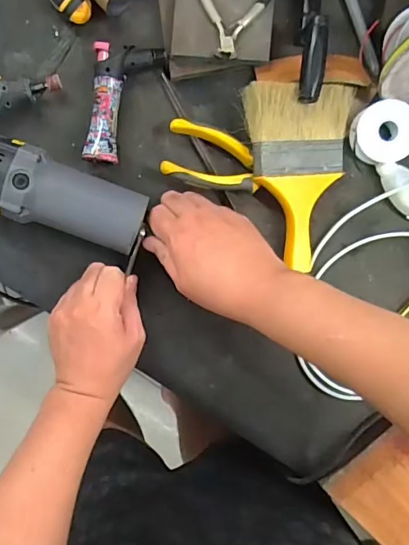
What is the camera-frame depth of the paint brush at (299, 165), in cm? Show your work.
Opposite edges: (296, 83), (289, 267)
True span across the line of sight ≈ 18.9 cm
Span in pixels = √((296 - 289)² + (267 - 83)²) = 184 px
Focal length ≈ 470 px
Distance from the camera = focal length · true span / span in pixels = 470 · 18.9 / 184 = 48.3 cm
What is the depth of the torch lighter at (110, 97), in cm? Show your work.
Opposite edges: (131, 45), (116, 163)
True span across the line of sight ≈ 12.4 cm
Span in pixels = √((131 - 116)² + (163 - 45)²) = 119 px
Distance from the camera = focal length · true span / span in pixels = 470 · 12.4 / 119 = 49.0 cm
